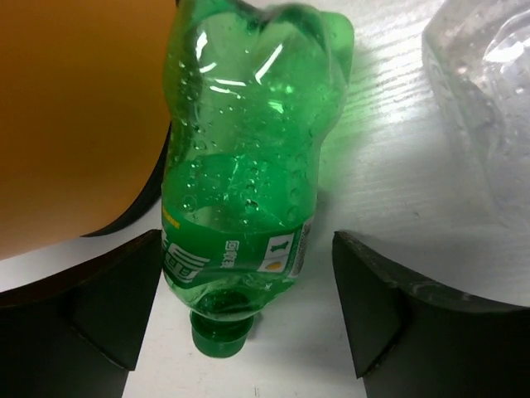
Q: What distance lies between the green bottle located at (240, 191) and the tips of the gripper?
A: 4.8 cm from the fingertips.
